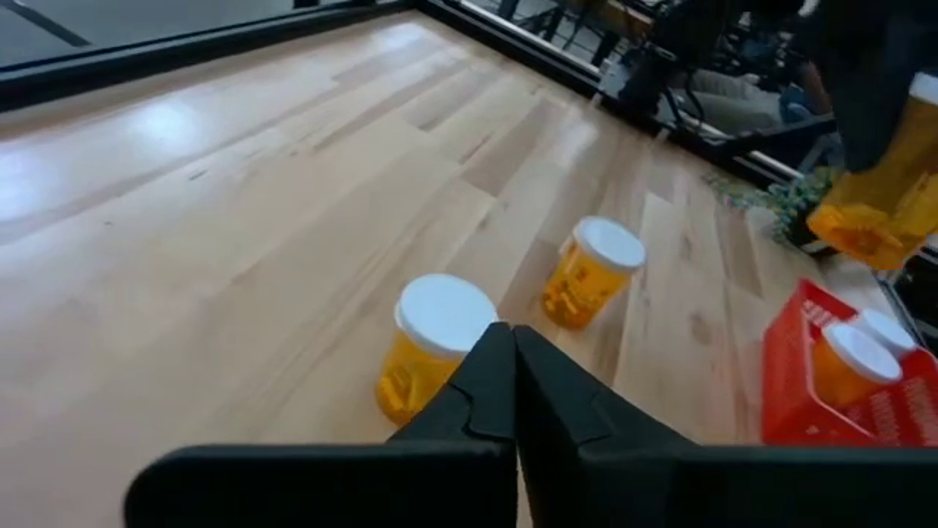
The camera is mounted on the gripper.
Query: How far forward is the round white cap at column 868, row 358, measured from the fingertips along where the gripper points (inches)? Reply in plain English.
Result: 6.5 inches forward.
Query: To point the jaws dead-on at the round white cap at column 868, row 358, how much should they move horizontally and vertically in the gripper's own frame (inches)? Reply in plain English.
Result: Correction is 9.5 inches right and 4.0 inches down.
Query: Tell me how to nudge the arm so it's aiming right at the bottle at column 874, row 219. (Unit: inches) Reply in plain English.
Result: Go 6.0 inches right and 0.4 inches up.
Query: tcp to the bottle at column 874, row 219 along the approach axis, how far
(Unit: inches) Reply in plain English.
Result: 3.5 inches.
